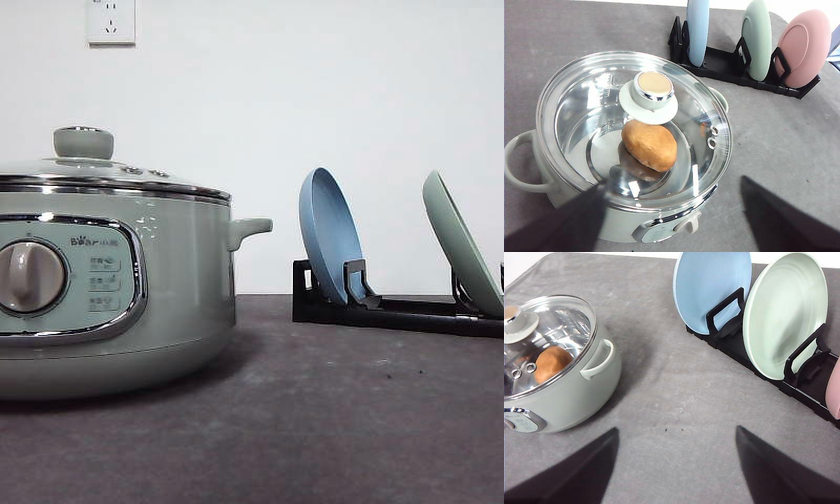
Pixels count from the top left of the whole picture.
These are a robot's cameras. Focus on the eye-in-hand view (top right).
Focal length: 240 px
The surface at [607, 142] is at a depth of 38 cm.
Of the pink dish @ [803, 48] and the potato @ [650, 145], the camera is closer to the potato.
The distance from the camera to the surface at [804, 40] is 59 cm.
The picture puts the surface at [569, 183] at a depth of 23 cm.
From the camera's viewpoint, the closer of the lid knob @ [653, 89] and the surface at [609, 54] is the lid knob @ [653, 89].
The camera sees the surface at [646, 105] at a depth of 26 cm.
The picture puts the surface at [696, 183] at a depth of 28 cm.
